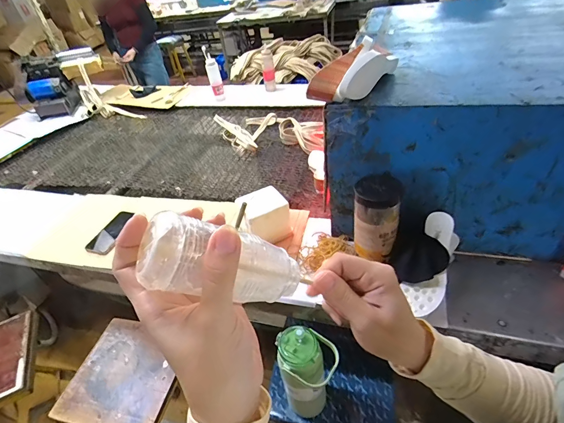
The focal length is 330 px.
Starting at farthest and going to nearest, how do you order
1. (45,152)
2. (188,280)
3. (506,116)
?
(45,152) → (506,116) → (188,280)

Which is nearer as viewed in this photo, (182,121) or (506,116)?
(506,116)

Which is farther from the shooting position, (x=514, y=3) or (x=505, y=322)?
(x=514, y=3)

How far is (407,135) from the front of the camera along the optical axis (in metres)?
0.638

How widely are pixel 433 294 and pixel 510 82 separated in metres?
0.430

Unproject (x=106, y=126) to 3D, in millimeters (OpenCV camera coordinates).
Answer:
(-908, -439, 1713)

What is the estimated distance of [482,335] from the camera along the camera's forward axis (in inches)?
25.29

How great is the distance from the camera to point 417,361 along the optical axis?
280 millimetres

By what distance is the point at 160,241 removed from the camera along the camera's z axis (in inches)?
7.47

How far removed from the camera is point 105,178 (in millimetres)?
1279

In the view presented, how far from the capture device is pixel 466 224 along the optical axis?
73.4 cm

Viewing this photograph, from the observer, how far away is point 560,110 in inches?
21.44

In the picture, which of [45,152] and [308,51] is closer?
[45,152]

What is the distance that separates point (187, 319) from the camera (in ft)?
0.658

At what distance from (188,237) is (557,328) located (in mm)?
741

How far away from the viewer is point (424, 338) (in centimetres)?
27.9

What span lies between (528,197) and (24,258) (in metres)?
1.315

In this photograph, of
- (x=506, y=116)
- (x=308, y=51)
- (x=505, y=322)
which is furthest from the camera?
(x=308, y=51)

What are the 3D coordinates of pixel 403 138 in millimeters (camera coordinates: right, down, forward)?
(233, -141, 643)

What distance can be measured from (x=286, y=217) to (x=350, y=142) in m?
0.264

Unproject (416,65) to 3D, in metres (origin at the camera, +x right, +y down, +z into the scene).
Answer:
(0.302, -0.328, 0.751)

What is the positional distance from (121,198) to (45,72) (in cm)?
115.5

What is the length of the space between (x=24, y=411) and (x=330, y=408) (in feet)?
4.353
